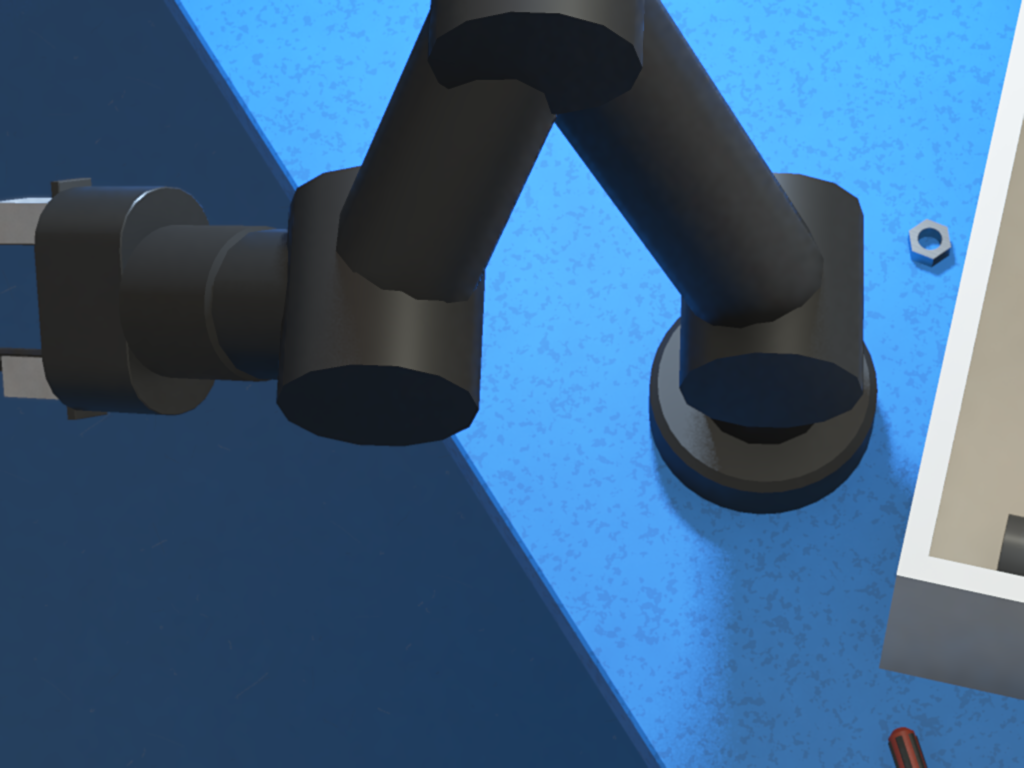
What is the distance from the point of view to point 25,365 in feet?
6.158

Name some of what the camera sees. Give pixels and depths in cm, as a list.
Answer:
- nut (932, 232): 206.5 cm

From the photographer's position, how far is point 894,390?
2.035m

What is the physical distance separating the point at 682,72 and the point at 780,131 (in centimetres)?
39.6

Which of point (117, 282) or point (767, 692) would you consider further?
point (767, 692)

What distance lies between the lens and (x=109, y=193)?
182.6cm

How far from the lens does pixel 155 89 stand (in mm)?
3040

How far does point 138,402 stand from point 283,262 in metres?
0.118

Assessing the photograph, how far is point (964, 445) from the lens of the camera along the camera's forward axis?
2.020m

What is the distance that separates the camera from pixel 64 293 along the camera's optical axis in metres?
1.829

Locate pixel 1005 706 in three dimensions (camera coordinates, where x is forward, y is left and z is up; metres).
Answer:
(1.967, -0.233, -0.152)

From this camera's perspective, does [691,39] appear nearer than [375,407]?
No

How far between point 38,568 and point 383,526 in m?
0.241

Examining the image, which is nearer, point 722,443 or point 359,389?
point 359,389

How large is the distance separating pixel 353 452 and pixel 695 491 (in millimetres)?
933

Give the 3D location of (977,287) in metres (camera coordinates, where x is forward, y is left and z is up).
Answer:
(1.925, -0.215, 0.045)

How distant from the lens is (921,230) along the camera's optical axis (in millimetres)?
2060

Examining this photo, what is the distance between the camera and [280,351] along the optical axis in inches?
67.89
